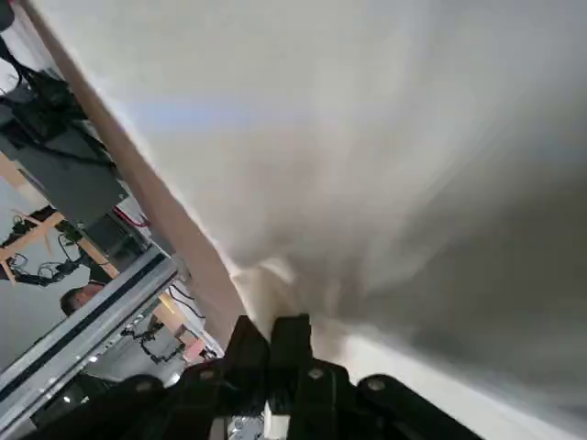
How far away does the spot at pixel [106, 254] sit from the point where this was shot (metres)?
It's 0.527 m away.

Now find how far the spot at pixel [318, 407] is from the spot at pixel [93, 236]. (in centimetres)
My estimate is 54.3 cm.

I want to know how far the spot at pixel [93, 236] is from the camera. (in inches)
That's 20.9 in.

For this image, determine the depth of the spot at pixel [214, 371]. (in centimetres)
Estimated at 10.6 cm.

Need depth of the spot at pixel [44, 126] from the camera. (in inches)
The spot at pixel [44, 126] sits about 10.7 in away.

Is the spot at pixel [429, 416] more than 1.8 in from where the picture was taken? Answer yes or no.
Yes

